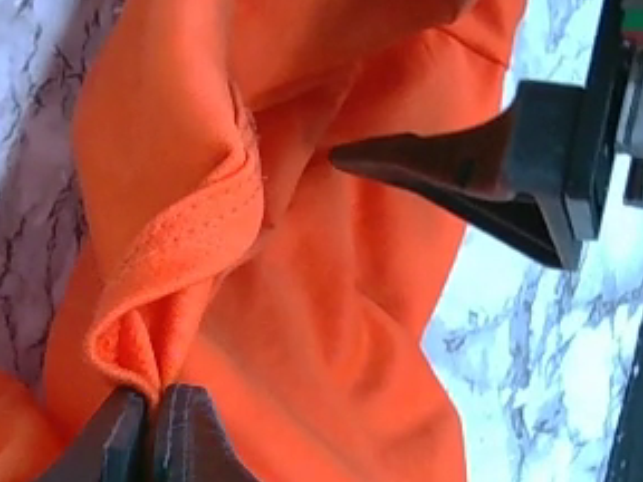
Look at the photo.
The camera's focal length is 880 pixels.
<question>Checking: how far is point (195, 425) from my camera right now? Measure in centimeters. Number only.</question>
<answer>11.8</answer>
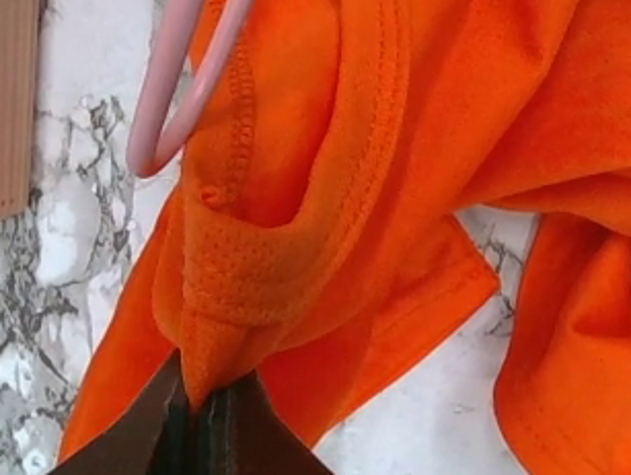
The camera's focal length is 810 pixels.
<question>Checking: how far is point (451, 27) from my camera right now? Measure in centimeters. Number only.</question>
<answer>18.2</answer>
